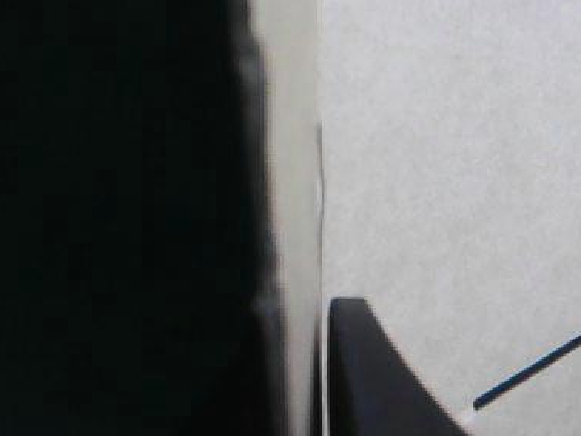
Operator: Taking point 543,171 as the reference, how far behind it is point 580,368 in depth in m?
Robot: roughly 0.043 metres
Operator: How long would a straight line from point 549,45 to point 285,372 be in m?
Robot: roughly 0.139 metres
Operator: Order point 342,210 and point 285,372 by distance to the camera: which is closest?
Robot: point 285,372
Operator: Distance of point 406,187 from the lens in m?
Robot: roughly 0.178 metres
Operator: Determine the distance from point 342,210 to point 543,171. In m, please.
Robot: roughly 0.075 metres
